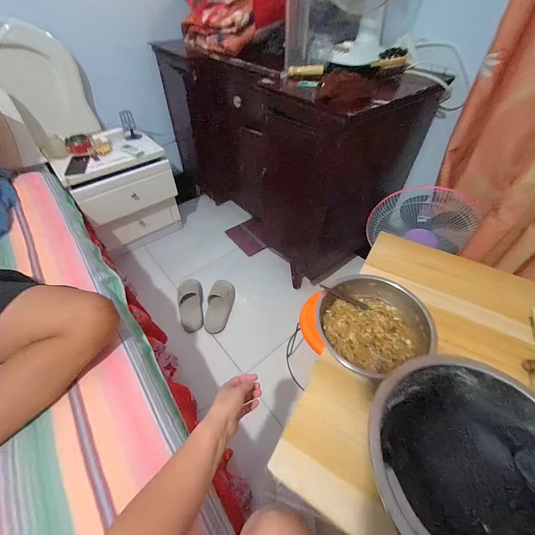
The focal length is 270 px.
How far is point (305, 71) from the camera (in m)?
0.900
